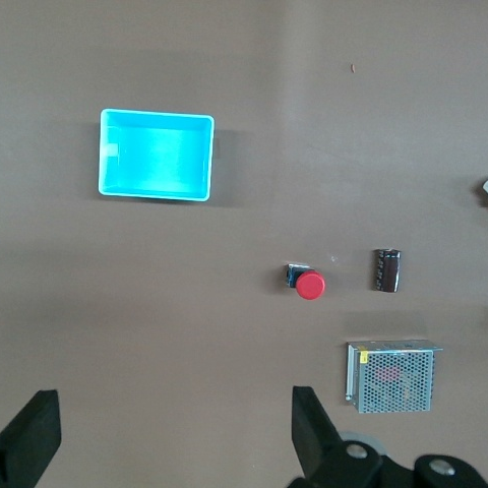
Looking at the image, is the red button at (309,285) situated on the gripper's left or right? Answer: right
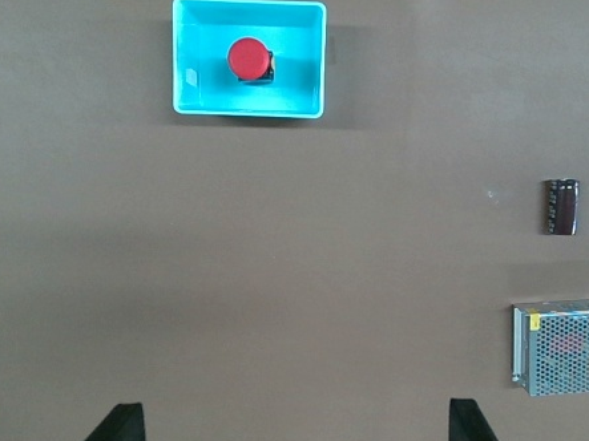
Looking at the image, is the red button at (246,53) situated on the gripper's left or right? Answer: left
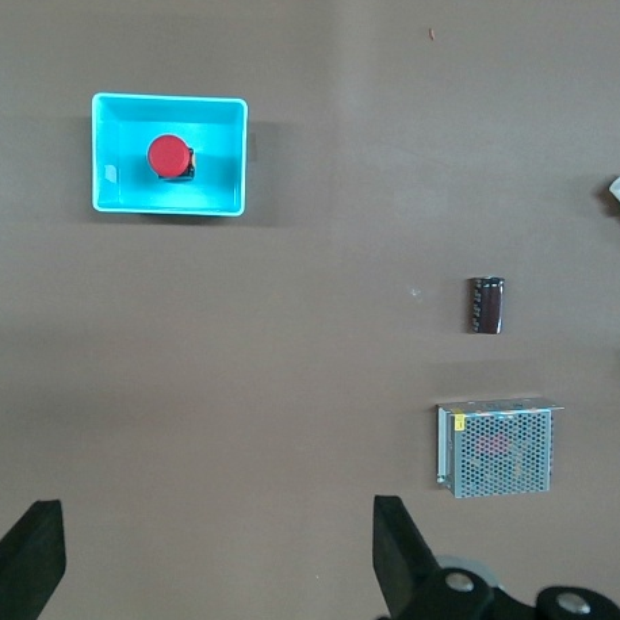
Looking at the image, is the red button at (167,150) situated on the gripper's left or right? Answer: left
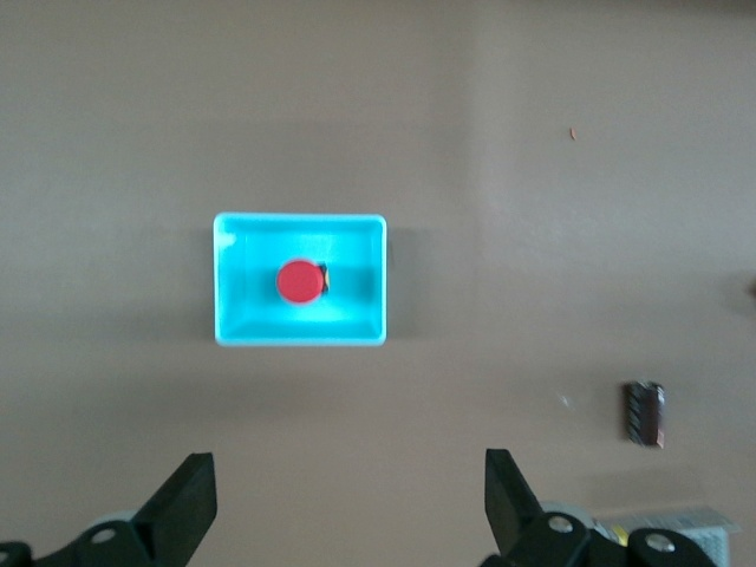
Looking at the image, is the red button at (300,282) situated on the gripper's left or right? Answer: left
